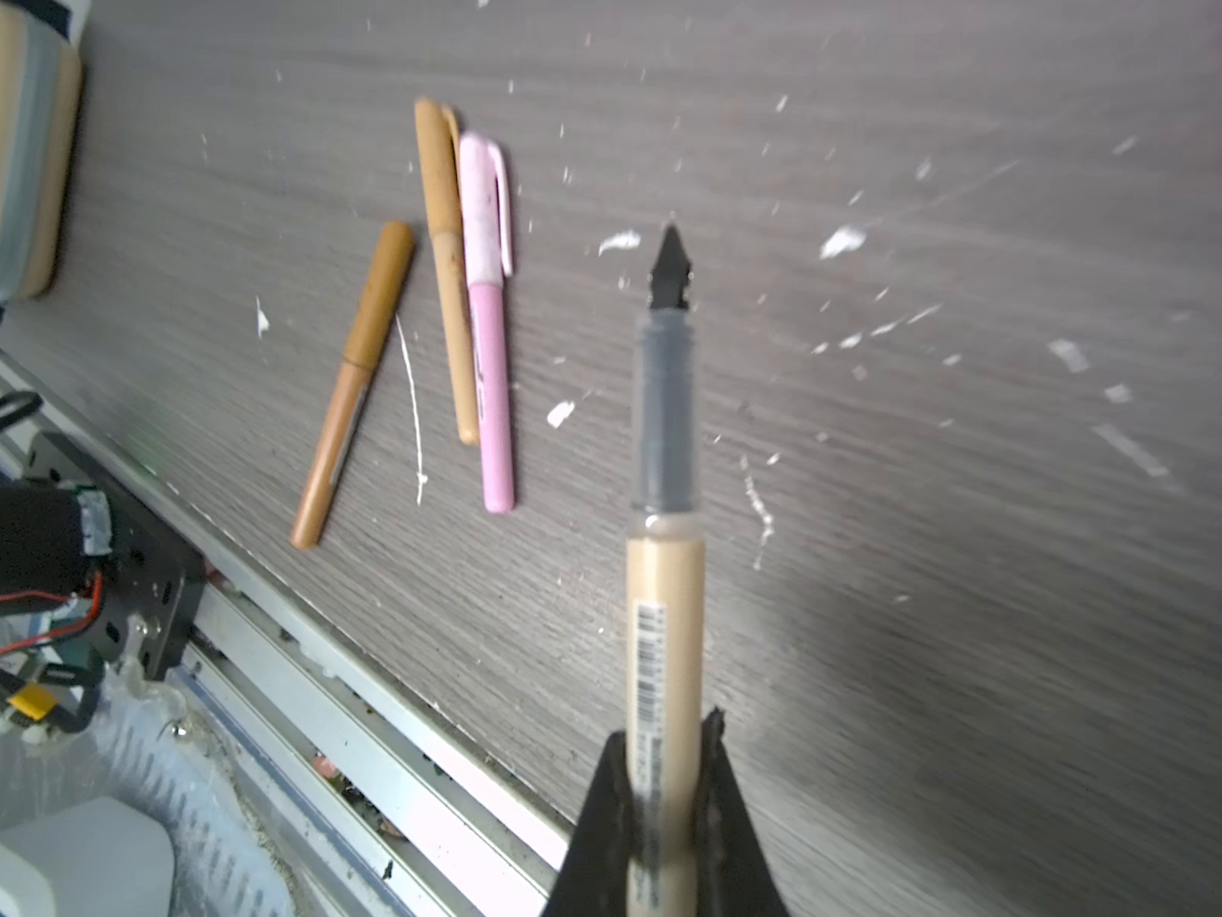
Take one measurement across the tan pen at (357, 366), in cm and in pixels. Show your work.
Physical size ≈ 13.8 cm
Opposite edges: (300, 549), (403, 224)
Size in the image = √((403 − 300)² + (549 − 224)²) = 341 px
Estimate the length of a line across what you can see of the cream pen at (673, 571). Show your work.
Physical size ≈ 1.2 cm
Opposite edges: (627, 571), (704, 571)
Size in the image = 704 − 627 = 77 px
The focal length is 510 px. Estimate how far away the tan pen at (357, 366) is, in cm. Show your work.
Distance from the camera = focal length × physical size ÷ size in the image = 510 × 13.8 ÷ 341 = 20.6 cm
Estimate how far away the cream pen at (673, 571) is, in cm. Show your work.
Distance from the camera = focal length × physical size ÷ size in the image = 510 × 1.2 ÷ 77 = 7.9 cm
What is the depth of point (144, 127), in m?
0.330
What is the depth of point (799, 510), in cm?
15.0
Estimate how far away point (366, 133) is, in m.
0.243
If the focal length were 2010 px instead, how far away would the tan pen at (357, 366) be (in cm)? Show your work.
Distance from the camera = focal length × physical size ÷ size in the image = 2010 × 13.8 ÷ 341 = 81.3 cm
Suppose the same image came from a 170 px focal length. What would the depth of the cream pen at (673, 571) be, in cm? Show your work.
Distance from the camera = focal length × physical size ÷ size in the image = 170 × 1.2 ÷ 77 = 2.6 cm
